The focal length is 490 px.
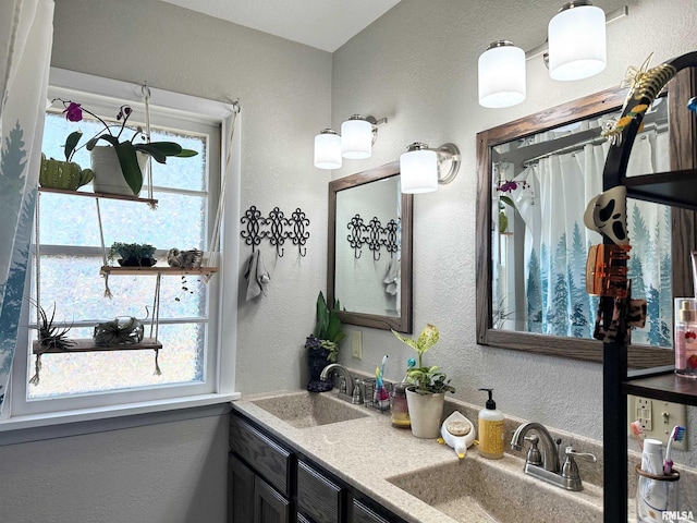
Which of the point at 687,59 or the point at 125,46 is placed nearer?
the point at 687,59

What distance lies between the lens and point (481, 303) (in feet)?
5.29

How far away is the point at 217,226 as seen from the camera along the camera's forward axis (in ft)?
6.95

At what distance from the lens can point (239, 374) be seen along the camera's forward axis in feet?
7.26

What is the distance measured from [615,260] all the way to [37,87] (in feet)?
3.76

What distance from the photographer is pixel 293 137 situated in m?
2.40

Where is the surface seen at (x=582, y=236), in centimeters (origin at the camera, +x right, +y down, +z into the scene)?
(64, -7, 134)

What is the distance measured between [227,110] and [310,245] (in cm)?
74

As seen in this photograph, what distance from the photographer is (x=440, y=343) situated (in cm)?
180

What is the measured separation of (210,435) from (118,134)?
1.34 meters

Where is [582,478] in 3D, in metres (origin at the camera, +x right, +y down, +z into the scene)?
(0.62, 0.58, 1.30)

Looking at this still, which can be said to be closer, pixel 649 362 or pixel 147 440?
pixel 649 362

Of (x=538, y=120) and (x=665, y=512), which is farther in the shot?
(x=538, y=120)

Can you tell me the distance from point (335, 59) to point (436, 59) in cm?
80

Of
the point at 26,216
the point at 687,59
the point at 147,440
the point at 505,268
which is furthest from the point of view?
the point at 147,440

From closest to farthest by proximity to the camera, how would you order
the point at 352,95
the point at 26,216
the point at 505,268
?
the point at 26,216
the point at 505,268
the point at 352,95

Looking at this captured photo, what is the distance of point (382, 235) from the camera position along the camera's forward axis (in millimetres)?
2107

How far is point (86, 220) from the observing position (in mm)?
1970

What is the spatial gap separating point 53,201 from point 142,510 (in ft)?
4.21

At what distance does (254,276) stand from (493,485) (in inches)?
51.0

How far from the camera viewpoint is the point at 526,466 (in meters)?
1.36

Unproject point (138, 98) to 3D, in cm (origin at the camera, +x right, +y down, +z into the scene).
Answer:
(-87, -68, 203)

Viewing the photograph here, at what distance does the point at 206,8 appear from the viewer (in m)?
2.15
